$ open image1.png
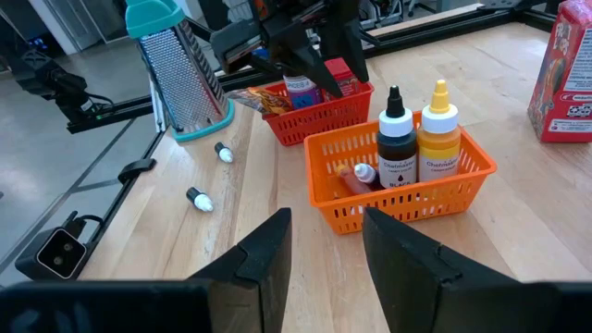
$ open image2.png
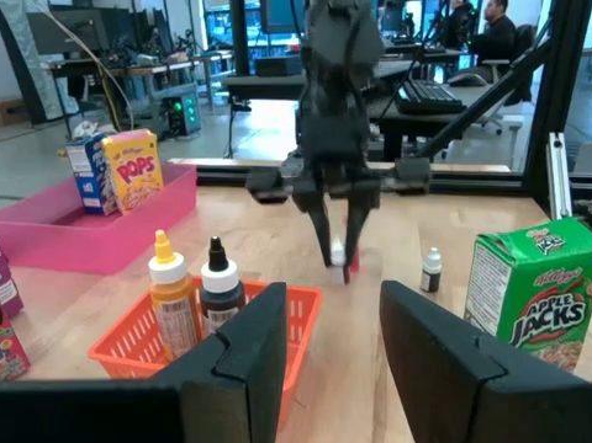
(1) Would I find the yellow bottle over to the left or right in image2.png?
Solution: left
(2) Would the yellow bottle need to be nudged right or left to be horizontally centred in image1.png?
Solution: left
